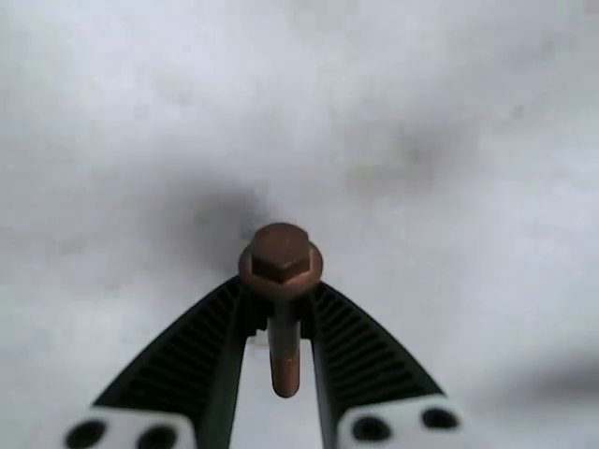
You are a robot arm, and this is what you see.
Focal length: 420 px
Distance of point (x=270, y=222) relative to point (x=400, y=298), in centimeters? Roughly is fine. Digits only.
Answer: 6
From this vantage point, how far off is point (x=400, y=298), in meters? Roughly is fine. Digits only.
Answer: 0.16
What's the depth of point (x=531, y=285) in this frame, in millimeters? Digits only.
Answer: 153
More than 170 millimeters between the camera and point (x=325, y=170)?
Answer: No.
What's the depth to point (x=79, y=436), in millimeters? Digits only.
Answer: 72
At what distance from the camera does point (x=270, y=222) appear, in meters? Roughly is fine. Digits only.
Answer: 0.14
